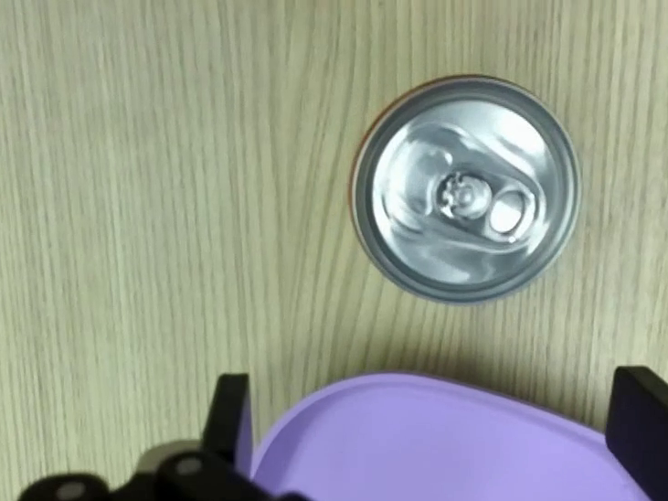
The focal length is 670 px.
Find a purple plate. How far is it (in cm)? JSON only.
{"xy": [422, 455], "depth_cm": 28.6}
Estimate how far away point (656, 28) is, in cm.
23.7
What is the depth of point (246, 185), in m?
0.273
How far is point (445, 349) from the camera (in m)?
0.276
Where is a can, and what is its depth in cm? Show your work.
Location: (467, 167)
Opposite edges: (351, 189), (579, 189)
Apparent size = 579 - 351 = 228 px
Physical size ≈ 5.4 cm
Distance = focal length × physical size / apparent size = 670 × 5.4 / 228 = 15.9 cm
